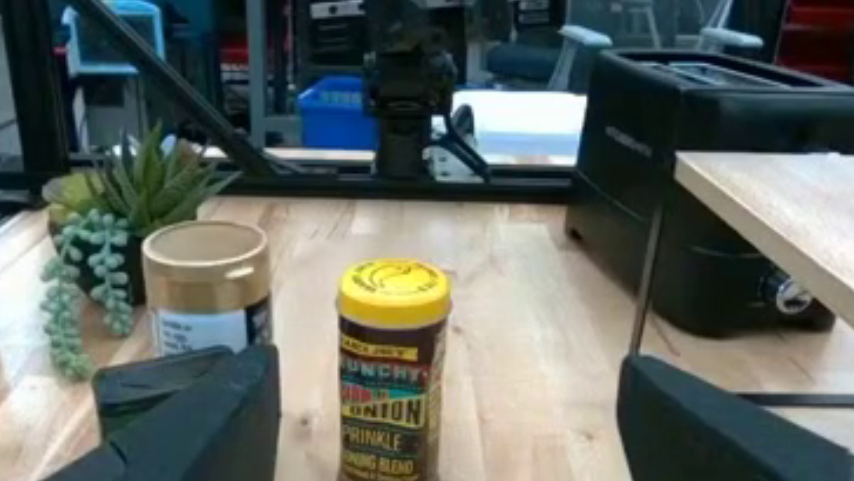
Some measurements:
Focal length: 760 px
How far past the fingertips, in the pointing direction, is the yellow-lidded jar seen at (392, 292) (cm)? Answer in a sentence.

It's 19.4 cm.

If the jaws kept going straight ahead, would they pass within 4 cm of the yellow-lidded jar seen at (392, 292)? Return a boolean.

false

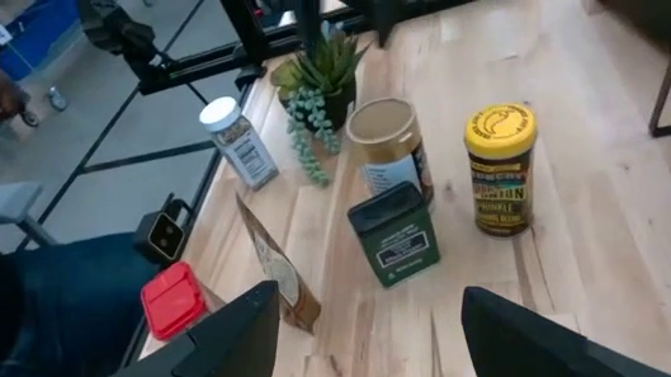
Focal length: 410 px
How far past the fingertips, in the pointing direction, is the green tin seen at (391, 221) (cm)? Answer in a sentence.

It's 19.6 cm.

